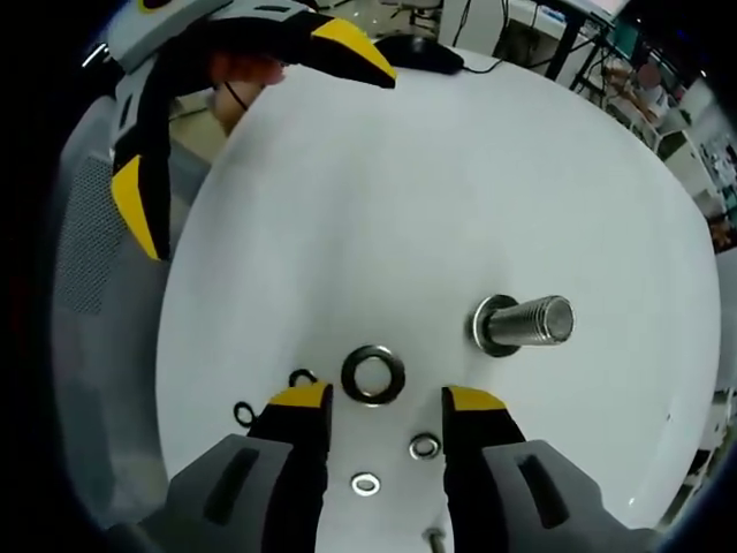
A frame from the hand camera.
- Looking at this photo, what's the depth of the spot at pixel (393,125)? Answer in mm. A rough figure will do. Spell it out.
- one hundred seventy-three millimetres
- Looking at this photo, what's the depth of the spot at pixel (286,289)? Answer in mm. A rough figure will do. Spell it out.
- one hundred forty-five millimetres
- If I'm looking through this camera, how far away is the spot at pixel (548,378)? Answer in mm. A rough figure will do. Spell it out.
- one hundred twenty-five millimetres
